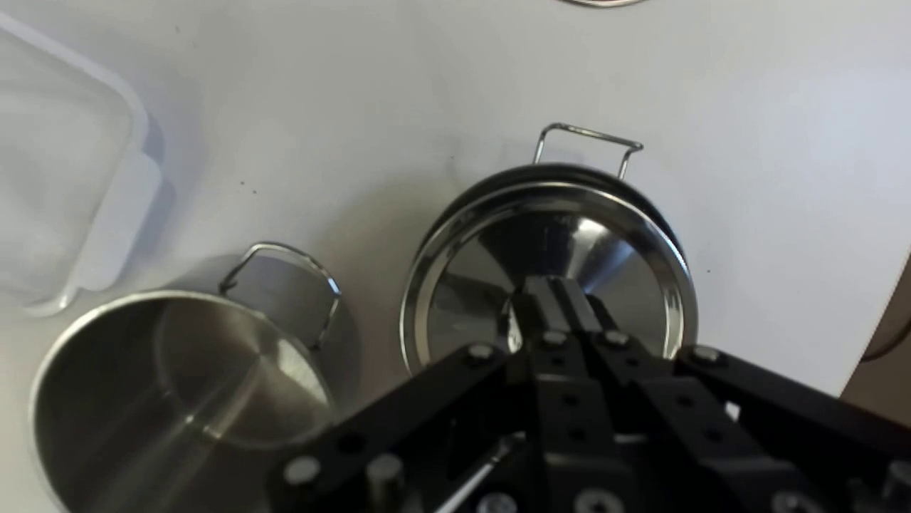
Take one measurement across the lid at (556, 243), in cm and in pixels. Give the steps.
True size ≈ 8.8 cm
Opposite edges: (418, 252), (673, 236)
Size in the image = √((673 - 418)² + (252 - 236)²) = 256 px
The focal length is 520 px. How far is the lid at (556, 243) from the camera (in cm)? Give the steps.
Depth = focal length × true size / size in the image = 520 × 8.8 / 256 = 17.9 cm
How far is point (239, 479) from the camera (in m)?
0.22
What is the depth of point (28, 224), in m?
0.21
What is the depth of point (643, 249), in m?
0.18
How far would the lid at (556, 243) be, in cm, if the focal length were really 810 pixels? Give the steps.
Depth = focal length × true size / size in the image = 810 × 8.8 / 256 = 27.8 cm
